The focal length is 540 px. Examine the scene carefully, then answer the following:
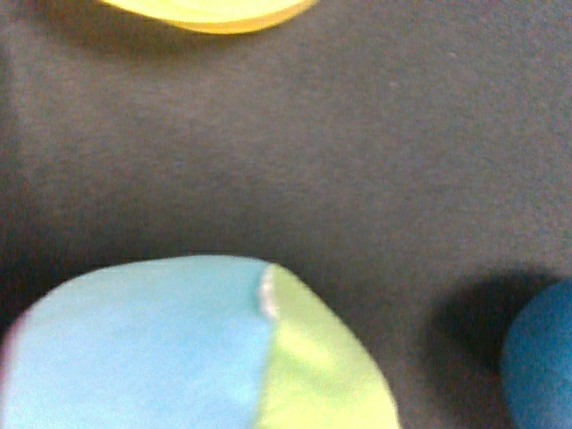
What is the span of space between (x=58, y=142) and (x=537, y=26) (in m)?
0.167

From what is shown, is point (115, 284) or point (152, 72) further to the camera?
point (152, 72)

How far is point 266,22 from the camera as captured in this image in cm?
17.2

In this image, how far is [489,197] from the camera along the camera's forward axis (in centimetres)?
18.7

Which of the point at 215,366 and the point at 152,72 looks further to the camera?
the point at 152,72

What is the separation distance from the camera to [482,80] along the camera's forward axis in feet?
0.611

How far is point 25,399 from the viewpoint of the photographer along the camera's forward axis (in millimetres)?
103

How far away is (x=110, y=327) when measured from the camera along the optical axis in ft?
0.360

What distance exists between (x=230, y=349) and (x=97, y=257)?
0.328 ft

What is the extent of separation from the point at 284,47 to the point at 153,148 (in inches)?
2.24

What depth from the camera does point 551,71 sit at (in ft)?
0.609

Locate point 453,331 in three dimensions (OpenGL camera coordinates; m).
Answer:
(0.057, -0.040, -0.189)

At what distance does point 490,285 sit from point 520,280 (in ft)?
0.034

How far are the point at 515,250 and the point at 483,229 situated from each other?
0.042 ft

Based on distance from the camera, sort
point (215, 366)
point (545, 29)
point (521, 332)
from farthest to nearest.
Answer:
1. point (545, 29)
2. point (521, 332)
3. point (215, 366)

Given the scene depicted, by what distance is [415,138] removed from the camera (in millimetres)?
187

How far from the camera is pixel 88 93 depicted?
0.187 m

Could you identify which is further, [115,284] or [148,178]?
[148,178]

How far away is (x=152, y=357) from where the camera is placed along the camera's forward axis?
4.08 inches

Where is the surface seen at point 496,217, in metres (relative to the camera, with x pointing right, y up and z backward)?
(0.072, -0.001, -0.188)

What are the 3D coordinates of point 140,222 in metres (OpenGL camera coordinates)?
(-0.051, -0.003, -0.188)

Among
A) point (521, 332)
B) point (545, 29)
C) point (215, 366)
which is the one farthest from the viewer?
point (545, 29)

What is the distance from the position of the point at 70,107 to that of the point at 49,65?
0.052 ft
